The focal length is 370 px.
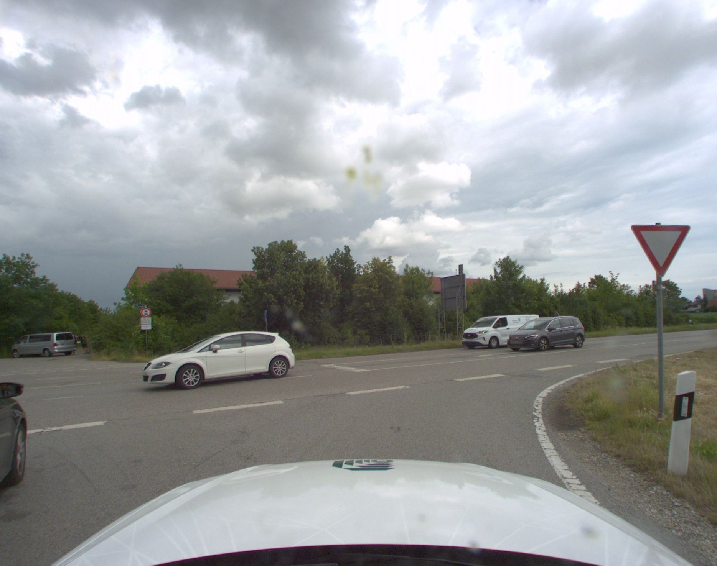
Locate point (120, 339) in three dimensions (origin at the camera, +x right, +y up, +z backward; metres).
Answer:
(-17.75, -4.18, -27.43)

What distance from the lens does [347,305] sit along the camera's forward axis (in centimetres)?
3481

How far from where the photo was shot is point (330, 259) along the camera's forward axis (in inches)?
1528

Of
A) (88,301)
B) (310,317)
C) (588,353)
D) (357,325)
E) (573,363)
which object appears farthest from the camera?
(88,301)

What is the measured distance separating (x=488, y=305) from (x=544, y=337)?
22534 mm

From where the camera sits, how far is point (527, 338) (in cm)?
1808

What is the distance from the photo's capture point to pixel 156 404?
733cm

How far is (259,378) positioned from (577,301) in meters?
41.1

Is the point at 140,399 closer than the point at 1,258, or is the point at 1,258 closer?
the point at 140,399

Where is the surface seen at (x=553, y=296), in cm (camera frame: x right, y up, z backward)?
(2124, -145, -4065)

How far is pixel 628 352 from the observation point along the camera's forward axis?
1477 cm

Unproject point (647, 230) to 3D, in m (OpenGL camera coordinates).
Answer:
(4.10, 0.72, -5.38)

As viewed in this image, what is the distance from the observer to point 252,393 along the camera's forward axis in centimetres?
819

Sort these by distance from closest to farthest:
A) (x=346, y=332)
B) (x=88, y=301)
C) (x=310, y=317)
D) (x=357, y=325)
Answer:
1. (x=310, y=317)
2. (x=346, y=332)
3. (x=357, y=325)
4. (x=88, y=301)

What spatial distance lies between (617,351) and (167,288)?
29.8m

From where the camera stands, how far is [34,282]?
34.1 meters

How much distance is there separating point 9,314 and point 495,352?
39.5 metres

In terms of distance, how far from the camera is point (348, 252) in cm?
3832

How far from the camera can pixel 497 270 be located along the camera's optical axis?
3949 cm

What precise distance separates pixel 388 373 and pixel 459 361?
406 cm

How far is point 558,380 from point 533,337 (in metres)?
9.85

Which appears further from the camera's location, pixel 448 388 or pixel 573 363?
pixel 573 363

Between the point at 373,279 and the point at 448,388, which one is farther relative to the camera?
the point at 373,279
